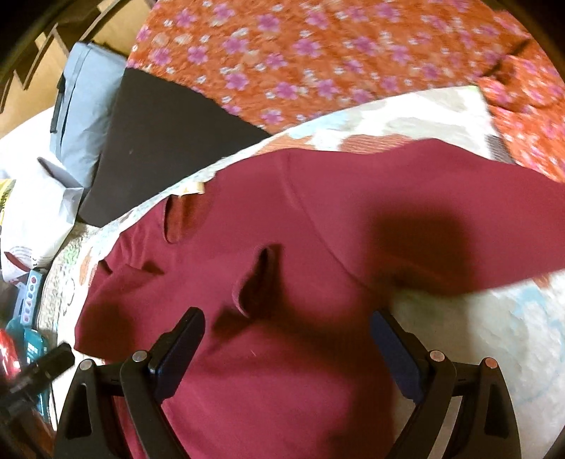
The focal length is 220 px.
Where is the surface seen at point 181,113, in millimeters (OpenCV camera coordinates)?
(-165, -221, 272)

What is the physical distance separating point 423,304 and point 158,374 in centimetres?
15.6

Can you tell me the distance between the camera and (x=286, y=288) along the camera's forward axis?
0.517ft

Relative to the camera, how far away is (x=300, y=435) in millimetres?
103

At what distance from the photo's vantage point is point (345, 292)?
13.8 cm

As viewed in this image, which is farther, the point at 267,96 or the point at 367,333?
the point at 267,96

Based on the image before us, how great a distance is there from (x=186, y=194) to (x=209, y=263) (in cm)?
12.7

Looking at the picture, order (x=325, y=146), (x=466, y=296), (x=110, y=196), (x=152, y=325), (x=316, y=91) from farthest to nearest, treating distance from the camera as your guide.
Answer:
(x=110, y=196) > (x=316, y=91) > (x=325, y=146) > (x=152, y=325) > (x=466, y=296)

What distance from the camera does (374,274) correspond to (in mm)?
132

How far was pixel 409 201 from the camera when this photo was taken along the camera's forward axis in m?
0.140

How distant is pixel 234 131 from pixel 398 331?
13.79 inches

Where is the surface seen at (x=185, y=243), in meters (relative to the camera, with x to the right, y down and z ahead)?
(-0.113, -0.008, 0.233)

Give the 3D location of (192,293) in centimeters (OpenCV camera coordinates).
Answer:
(-8.2, 3.9, 18.1)

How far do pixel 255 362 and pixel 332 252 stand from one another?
96 millimetres

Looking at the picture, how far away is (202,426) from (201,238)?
0.607 ft

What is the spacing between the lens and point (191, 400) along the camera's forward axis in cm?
13.9

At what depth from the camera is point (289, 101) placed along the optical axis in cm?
27.4

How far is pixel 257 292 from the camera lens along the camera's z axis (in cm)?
16.2

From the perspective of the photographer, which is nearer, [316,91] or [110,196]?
[316,91]

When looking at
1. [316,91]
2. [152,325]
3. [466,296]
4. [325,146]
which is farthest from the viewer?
[316,91]

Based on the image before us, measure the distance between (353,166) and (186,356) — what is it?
0.191 metres

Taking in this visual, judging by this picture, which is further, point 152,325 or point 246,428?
point 152,325

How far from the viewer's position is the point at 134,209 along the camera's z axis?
0.404m
